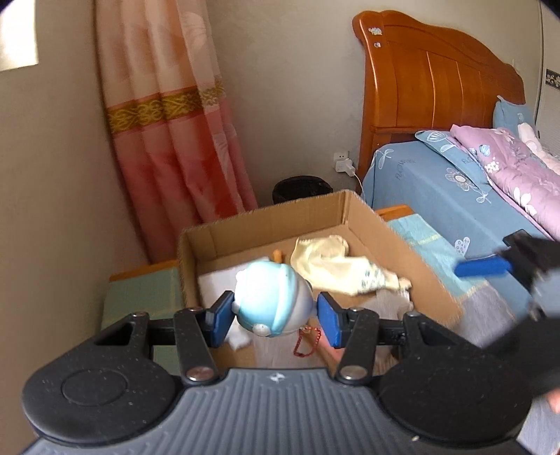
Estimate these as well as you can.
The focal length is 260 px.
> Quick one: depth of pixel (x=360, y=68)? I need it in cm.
approximately 97.0 cm
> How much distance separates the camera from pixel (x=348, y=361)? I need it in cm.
approximately 6.6 cm
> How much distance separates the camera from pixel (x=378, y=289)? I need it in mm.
approximately 278 mm
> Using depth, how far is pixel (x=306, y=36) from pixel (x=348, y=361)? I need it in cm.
approximately 114.3 cm
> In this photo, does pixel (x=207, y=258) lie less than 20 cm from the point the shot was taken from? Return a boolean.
false
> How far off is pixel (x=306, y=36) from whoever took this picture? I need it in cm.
approximately 83.3 cm
